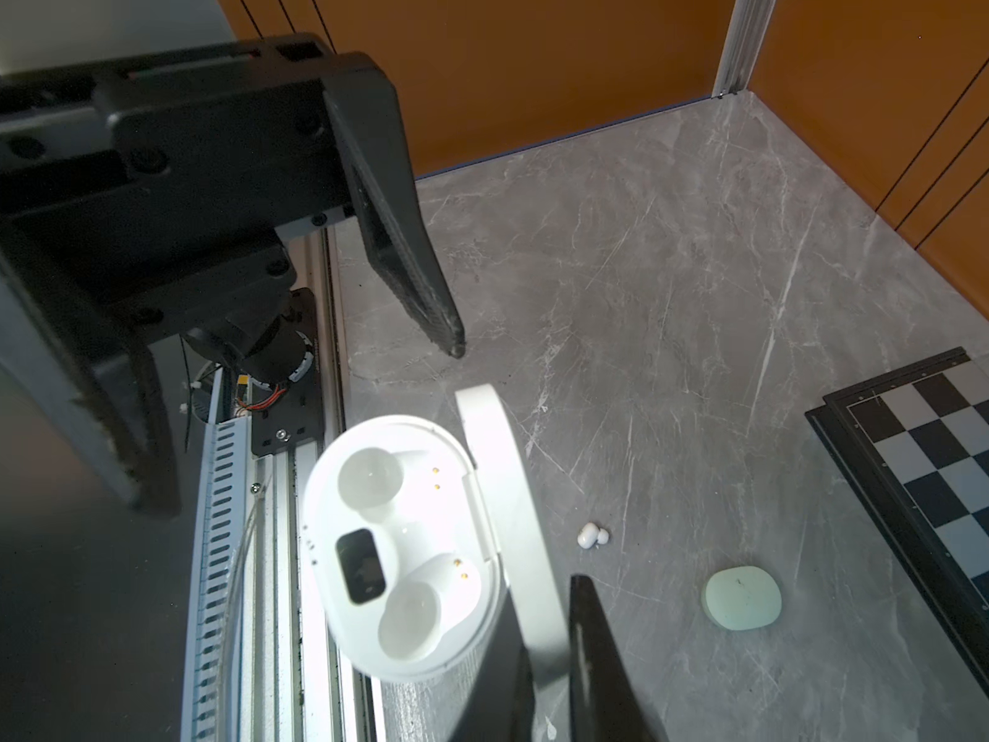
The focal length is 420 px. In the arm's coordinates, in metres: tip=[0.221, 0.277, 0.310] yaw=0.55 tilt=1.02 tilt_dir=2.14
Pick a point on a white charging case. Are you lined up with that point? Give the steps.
White charging case: at (411, 580)
Spot straight below the gripper: (547, 596)
Error right in the image: about -0.032 m
Error up in the image: about 0.003 m
Image right, in the arm's axes = (cos(yaw), sin(yaw)) = (cos(0.55), sin(0.55)) = (0.853, 0.523)
Image up, in the arm's axes = (-sin(yaw), cos(yaw)) = (-0.523, 0.853)
Move = error right * image right + error up * image up = -0.032 * (0.853, 0.523) + 0.003 * (-0.523, 0.853) = (-0.029, -0.014) m
Target = tip + move = (0.221, 0.277) + (-0.029, -0.014) = (0.192, 0.263) m
Length of the move = sqrt((-0.029)^2 + (-0.014)^2) = 0.032 m
Lined up (within 0.02 m)? 0.032 >= 0.02, so no
